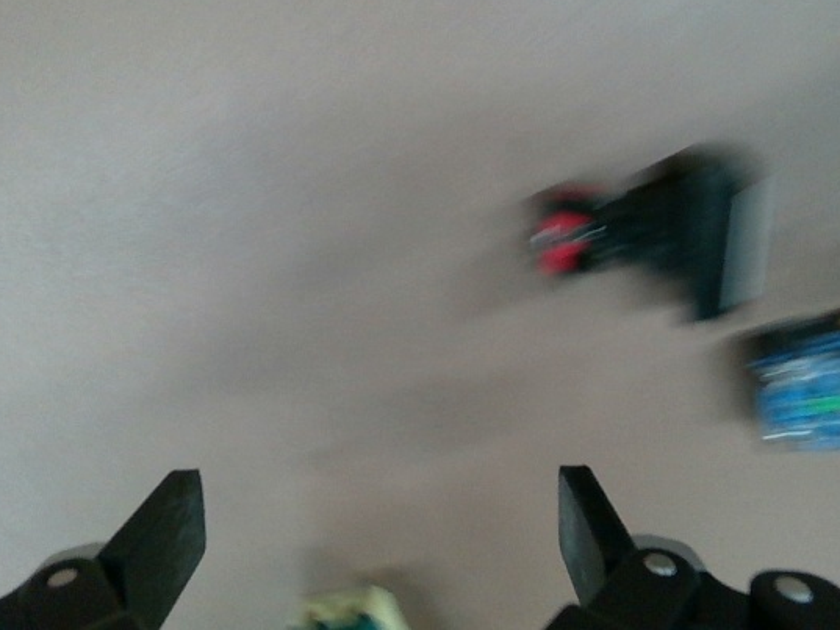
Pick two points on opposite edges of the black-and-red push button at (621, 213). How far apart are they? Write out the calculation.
Real size ≈ 7.8 cm
Opposite edges: (540, 195), (766, 245)
Apparent size = √((766 − 540)² + (245 − 195)²) = 231 px
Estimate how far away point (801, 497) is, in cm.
23.4
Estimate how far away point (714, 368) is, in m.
0.221
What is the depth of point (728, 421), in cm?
22.8
